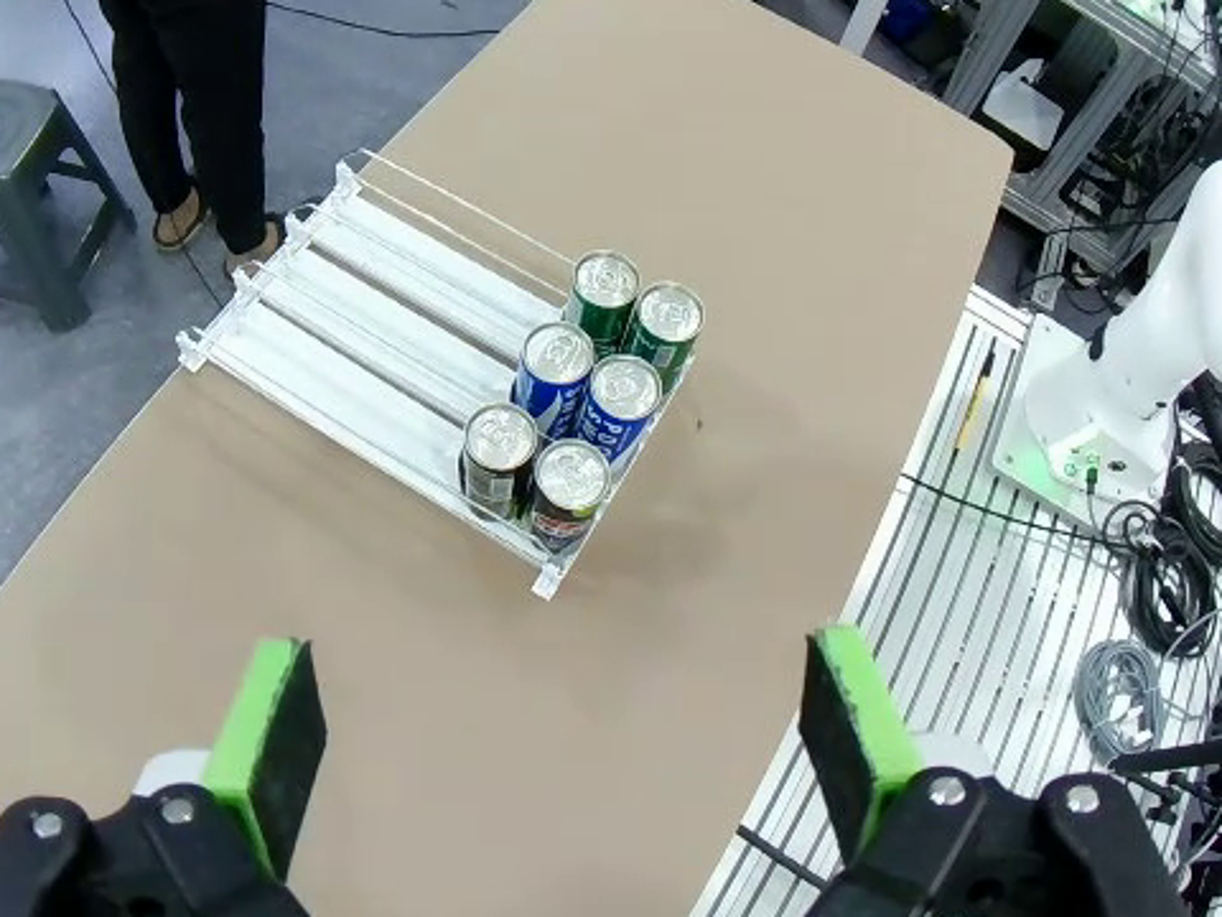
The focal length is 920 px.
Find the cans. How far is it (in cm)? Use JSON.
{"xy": [574, 396], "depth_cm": 66.6}
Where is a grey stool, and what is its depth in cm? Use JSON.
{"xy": [3, 179], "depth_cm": 137.8}
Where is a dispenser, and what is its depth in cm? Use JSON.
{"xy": [385, 291], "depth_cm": 81.6}
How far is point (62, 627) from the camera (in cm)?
63.7
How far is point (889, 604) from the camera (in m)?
0.878
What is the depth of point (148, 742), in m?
0.608
